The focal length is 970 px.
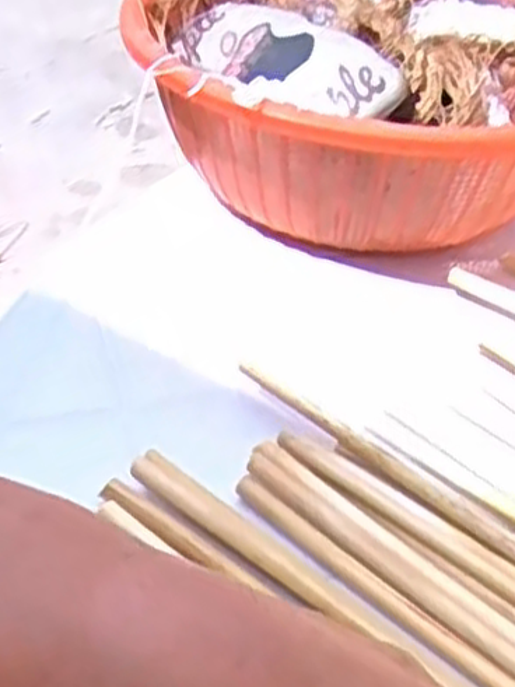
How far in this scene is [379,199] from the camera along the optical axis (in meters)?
0.457

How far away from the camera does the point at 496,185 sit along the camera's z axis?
468 mm

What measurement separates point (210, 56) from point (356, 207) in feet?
0.360

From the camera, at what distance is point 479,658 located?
31.1 centimetres

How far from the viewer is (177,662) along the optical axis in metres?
0.172

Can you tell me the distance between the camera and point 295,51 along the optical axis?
460mm

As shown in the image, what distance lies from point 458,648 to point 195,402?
0.150 m

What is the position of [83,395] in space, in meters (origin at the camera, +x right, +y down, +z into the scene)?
(-0.073, 0.022, 0.410)

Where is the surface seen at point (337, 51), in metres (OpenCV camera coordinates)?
(0.036, -0.132, 0.449)

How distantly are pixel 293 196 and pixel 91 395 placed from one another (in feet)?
0.466

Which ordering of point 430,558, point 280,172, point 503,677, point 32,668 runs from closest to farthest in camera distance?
1. point 32,668
2. point 503,677
3. point 430,558
4. point 280,172

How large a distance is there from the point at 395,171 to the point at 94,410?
169mm

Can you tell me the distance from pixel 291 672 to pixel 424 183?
12.08 inches

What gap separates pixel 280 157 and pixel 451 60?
0.348ft

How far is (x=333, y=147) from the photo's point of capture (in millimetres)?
429

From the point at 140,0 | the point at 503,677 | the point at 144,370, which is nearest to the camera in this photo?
the point at 503,677

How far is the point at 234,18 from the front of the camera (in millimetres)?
496

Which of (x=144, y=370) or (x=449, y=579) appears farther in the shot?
(x=144, y=370)

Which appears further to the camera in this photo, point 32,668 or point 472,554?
point 472,554

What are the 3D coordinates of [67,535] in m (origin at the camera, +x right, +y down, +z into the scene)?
(-0.036, 0.037, 0.184)

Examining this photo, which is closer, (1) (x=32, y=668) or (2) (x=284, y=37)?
(1) (x=32, y=668)

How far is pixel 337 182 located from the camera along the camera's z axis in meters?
0.453

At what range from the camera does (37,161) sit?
188.7 cm
